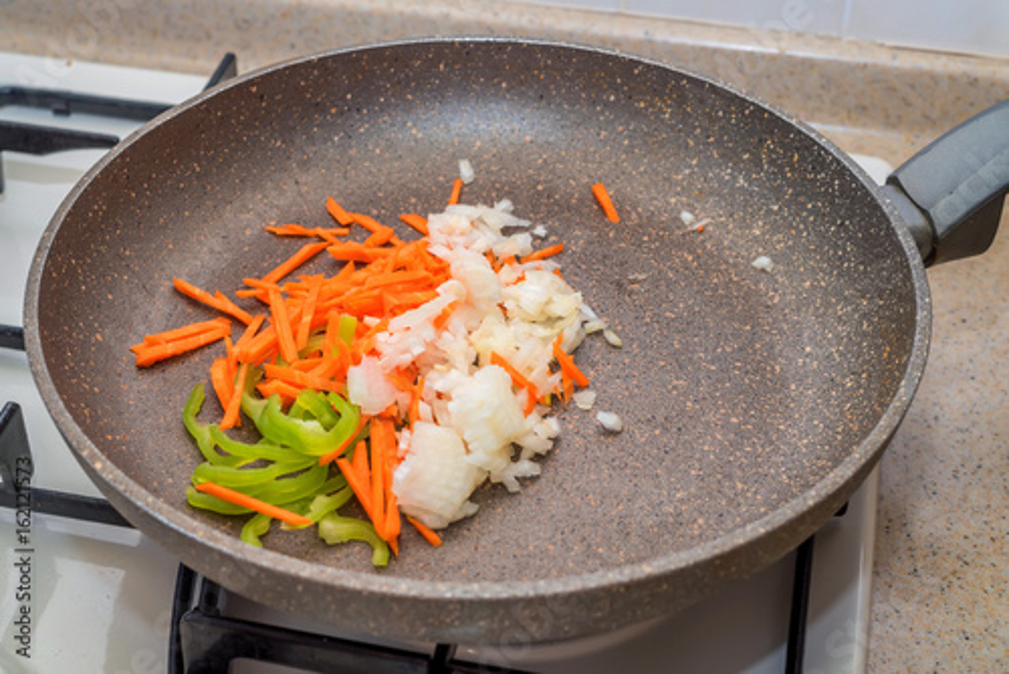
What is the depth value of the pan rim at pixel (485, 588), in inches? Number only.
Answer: 15.8
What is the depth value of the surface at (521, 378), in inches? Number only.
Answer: 20.1
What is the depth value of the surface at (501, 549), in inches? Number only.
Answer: 18.7
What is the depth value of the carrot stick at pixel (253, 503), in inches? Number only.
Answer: 18.3
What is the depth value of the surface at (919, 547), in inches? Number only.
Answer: 20.5
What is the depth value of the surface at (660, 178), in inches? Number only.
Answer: 23.7
